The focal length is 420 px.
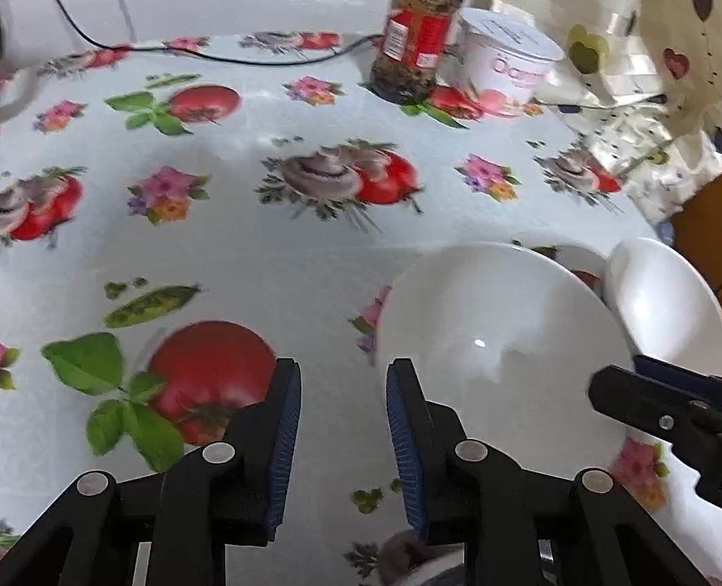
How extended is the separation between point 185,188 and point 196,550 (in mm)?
252

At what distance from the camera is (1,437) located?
0.480ft

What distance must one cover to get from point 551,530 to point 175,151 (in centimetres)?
31.5

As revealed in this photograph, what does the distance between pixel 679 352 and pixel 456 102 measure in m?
0.314

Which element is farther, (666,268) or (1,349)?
(666,268)

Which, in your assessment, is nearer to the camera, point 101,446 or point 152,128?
point 101,446

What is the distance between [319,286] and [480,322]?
9.9cm

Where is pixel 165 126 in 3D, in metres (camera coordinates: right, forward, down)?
(-0.157, 0.294, -0.133)

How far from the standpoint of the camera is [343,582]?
15.3 cm

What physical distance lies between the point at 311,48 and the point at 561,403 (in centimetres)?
42.9

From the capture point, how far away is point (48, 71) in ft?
1.074

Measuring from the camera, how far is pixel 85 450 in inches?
6.24

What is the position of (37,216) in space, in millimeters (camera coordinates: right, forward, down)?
(-222, 224, -49)

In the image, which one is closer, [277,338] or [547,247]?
[277,338]

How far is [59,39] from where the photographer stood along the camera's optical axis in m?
0.397

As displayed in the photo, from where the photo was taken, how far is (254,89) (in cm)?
34.5

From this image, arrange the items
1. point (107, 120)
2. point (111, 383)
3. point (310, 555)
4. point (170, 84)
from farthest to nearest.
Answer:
1. point (170, 84)
2. point (107, 120)
3. point (111, 383)
4. point (310, 555)

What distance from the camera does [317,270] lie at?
9.54 inches

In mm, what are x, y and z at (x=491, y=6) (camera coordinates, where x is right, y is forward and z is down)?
(194, 477, -403)

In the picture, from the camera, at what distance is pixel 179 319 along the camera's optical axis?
20.8 centimetres

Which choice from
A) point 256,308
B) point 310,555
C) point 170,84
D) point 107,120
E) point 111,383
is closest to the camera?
point 310,555

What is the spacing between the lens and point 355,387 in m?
0.207

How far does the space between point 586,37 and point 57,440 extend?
2.227 feet
